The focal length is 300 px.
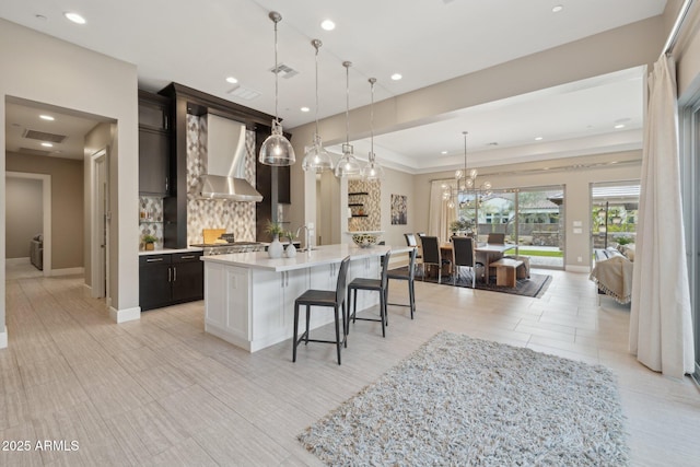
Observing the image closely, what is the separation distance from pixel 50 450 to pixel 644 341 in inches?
179

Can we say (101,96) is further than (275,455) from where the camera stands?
Yes

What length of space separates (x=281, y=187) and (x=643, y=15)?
18.9 ft

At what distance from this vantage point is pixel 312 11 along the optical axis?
3.02 meters

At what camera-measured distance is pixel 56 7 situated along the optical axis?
9.70 feet

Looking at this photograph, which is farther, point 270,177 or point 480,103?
point 270,177

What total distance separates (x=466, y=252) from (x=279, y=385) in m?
4.82

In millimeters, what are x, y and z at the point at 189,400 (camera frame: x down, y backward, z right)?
(1224, -2219, -1172)

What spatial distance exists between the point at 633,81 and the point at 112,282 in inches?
318

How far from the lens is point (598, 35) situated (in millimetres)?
3309

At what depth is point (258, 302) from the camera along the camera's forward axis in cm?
307

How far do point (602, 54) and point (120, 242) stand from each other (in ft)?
20.2

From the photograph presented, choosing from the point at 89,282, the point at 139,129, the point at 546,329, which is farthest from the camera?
the point at 89,282

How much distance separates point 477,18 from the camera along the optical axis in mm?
3084

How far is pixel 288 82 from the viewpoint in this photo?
14.9 ft

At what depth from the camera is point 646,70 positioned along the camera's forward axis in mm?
3057

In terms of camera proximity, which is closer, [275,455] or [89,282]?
[275,455]

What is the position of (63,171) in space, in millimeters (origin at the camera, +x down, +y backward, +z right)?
(-1638, -7969, -7513)

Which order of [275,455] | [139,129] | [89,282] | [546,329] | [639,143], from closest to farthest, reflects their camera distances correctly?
[275,455] → [546,329] → [139,129] → [89,282] → [639,143]

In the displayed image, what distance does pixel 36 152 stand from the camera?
24.3 ft

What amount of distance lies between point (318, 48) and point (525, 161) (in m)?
7.18

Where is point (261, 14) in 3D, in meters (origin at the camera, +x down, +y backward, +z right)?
(-2.21, -3.06, -0.89)

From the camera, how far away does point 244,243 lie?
18.2ft
